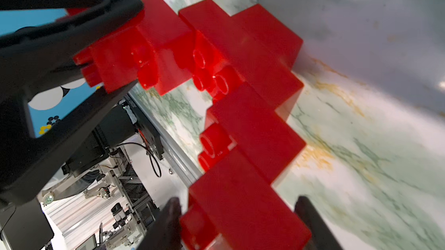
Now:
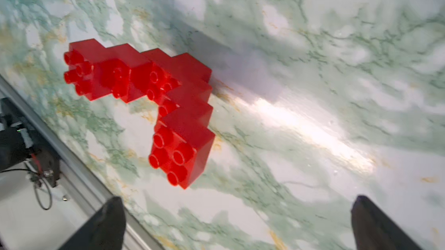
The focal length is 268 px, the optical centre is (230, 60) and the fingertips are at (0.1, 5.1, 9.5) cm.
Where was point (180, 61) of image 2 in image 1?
[244, 25]
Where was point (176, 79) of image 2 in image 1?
[235, 69]
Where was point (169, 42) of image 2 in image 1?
[229, 2]
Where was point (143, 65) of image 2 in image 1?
[182, 37]
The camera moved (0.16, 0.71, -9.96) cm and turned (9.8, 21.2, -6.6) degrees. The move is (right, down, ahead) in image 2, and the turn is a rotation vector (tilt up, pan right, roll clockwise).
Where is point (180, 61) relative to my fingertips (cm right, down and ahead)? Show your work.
In image 1: (244, 25)
Lens distortion: small
Without the rotation = (244, 25) rotated by (-9.8, -21.2, 6.6) degrees = (144, 67)
Disparity in x = 144 - 180 = -36 px
Pixels from centre = 144 - 230 = -86 px
Depth = (focal length · move right - pixels from centre · move ahead) / disparity = (268 · 0.16 - (-86) · (-9.96)) / (-36) = (42.88 - 856.56) / (-36) = -813.68 / (-36) = 22.6 cm
Right of the camera = (x - centre x) · depth / focal length = (180 - 230) · 22.6 / 268 = -4.2 cm
Down from the camera = (y - centre y) · depth / focal length = (61 - 60) · 22.6 / 268 = 0.1 cm
From the fingertips = (right, down, depth) - fingertips = (-4.2, 0.1, 22.6) - (0.1, 5.1, 9.5) = (-4.3, -5.0, 13.1) cm
Would closing now pinch that exact spot? no
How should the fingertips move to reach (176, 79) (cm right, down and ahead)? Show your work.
In image 1: (235, 69)
Lens distortion: small
Without the rotation = (235, 69) rotated by (-9.8, -21.2, 6.6) degrees = (127, 113)
Disparity in x = 127 - 176 = -49 px
Pixels from centre = 127 - 230 = -103 px
Depth = (focal length · move right - pixels from centre · move ahead) / disparity = (268 · 0.16 - (-103) · (-9.96)) / (-49) = (42.88 - 1025.88) / (-49) = -983 / (-49) = 20.1 cm
Right of the camera = (x - centre x) · depth / focal length = (176 - 230) · 20.1 / 268 = -4.1 cm
Down from the camera = (y - centre y) · depth / focal length = (79 - 60) · 20.1 / 268 = 1.4 cm
From the fingertips = (right, down, depth) - fingertips = (-4.1, 1.4, 20.1) - (0.1, 5.1, 9.5) = (-4.2, -3.7, 10.6) cm
Would closing now pinch that exact spot? no
